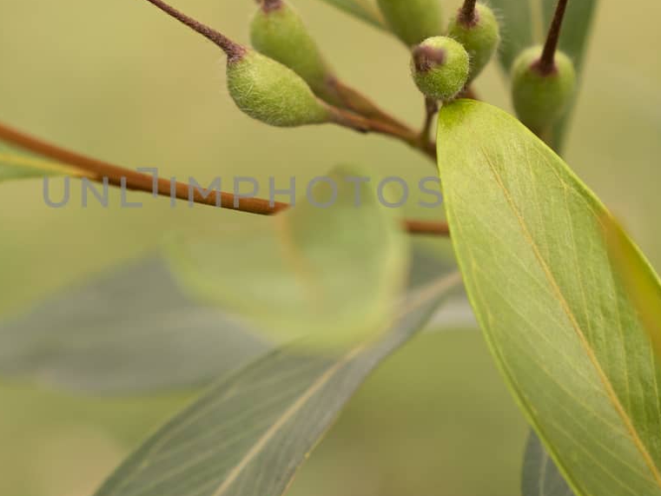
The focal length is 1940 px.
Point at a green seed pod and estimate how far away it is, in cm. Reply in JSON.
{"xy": [272, 91], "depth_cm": 22.0}
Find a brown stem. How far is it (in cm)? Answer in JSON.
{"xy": [563, 1], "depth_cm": 21.2}
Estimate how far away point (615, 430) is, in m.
0.208
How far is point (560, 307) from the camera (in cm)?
20.6
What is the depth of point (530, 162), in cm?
20.6
